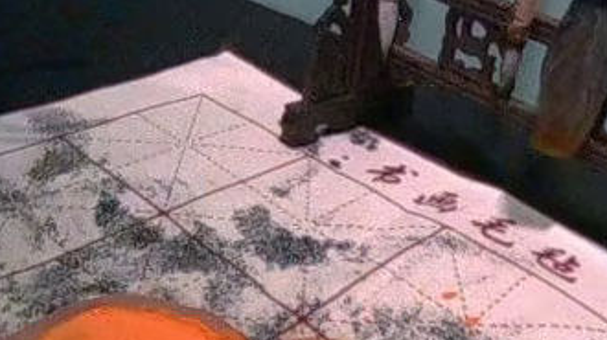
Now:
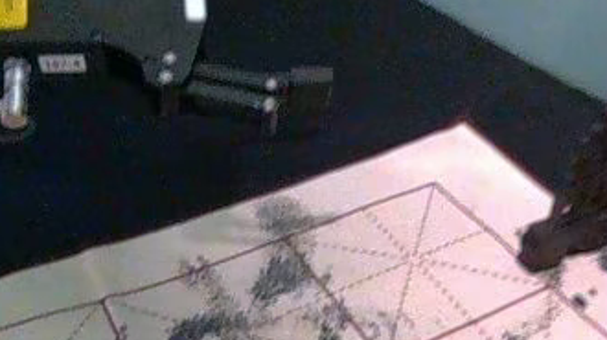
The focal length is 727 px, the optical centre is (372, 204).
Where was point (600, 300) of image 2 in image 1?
[352, 161]
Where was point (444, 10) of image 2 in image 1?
out of view
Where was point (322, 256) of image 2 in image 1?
[98, 146]
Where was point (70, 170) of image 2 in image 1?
out of view
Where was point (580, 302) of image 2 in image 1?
[335, 164]
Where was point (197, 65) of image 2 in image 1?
out of view
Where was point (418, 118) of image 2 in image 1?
[185, 51]
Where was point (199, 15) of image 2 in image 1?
out of view
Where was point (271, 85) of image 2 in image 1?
out of view
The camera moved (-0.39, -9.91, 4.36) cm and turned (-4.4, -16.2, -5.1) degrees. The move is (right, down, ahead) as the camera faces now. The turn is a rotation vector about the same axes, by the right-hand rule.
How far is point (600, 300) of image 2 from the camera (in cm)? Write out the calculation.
Match in image 1: (352, 161)
Lens distortion: small
Corrected for the turn = (352, 161) rotated by (4.4, 16.2, 5.1) degrees = (569, 110)
Parallax in y = 110 - 300 = -190 px
Pixels from centre = 110 - 204 = -94 px
Depth = (focal length * move down - pixels from centre * move ahead) / parallax = (727 * (-9.91) - (-94) * 4.36) / (-190) = (-7204.57 - (-409.84)) / (-190) = -6794.73 / (-190) = 35.8 cm
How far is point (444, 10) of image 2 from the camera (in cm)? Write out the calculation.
Match in image 1: out of view, so can't triangulate
Depth ≈ 62.0 cm
